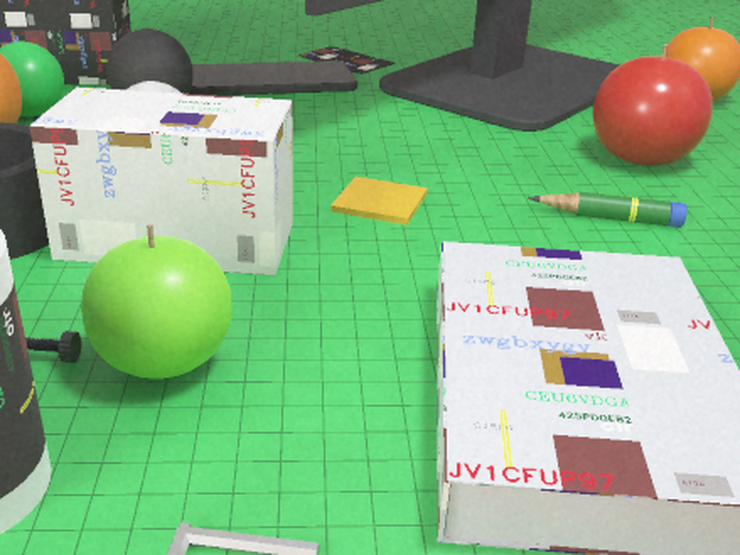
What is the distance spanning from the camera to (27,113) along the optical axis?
2.129 ft

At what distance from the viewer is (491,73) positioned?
770mm

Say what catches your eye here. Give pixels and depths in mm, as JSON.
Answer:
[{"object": "card", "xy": [348, 59], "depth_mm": 842}, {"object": "marker", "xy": [619, 208], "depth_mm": 533}, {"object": "hex key", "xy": [235, 544], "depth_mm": 290}, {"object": "ball", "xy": [36, 76], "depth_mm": 632}]

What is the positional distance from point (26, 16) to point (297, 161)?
0.29 metres

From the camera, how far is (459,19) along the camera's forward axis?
3.344 ft

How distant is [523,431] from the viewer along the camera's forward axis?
0.31 metres

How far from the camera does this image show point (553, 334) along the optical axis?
1.208 feet

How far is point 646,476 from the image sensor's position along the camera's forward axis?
29.2 centimetres

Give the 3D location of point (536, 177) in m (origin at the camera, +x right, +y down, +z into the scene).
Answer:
(0.118, -0.070, 0.599)

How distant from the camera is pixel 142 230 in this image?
1.486ft

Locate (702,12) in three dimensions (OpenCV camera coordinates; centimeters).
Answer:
(43.2, -34.4, 110.8)

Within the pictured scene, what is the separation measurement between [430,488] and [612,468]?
0.07 metres

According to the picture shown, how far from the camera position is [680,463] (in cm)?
29.9
